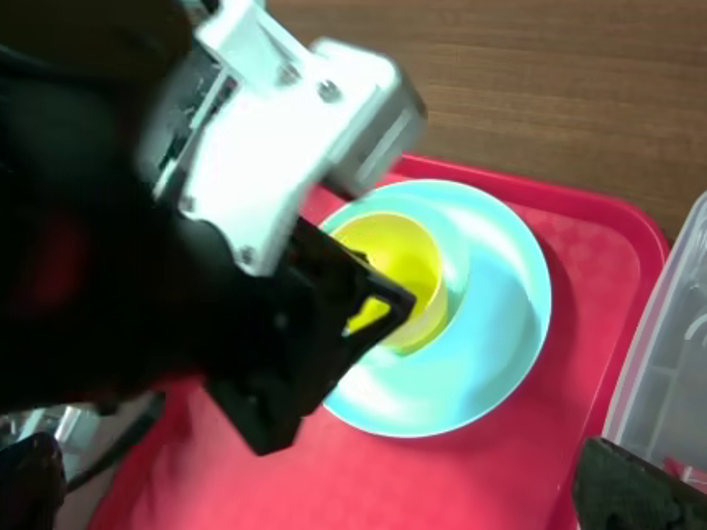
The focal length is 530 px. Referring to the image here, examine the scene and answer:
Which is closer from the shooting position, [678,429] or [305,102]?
[305,102]

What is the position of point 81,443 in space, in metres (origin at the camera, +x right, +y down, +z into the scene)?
(-0.198, 0.130, 0.373)

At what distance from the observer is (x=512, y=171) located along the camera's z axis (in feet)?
1.317

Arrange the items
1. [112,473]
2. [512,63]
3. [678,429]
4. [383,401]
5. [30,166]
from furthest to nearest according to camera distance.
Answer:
[512,63] > [112,473] > [383,401] > [678,429] > [30,166]

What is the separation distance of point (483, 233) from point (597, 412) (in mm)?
134

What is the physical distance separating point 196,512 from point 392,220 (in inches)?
10.03

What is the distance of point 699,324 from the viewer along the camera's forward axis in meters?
0.317

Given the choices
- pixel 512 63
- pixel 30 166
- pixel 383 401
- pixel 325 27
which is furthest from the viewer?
pixel 325 27

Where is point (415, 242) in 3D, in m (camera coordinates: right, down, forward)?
(0.036, -0.013, 0.316)

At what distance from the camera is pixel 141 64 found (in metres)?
0.081

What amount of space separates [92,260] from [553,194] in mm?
321

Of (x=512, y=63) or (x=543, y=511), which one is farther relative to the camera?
(x=512, y=63)

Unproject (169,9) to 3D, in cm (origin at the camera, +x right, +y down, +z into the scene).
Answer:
(-3.2, -4.4, 8.9)

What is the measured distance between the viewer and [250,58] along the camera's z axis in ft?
0.520

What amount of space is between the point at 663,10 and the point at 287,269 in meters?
0.405

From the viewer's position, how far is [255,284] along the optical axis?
0.166m

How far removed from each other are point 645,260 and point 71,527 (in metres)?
0.444

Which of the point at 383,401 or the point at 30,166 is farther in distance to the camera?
the point at 383,401

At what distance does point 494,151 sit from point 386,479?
0.250 metres

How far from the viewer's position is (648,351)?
240 mm

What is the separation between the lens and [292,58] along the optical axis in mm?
161

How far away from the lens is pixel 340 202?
1.446ft

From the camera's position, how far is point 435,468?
33.6 centimetres
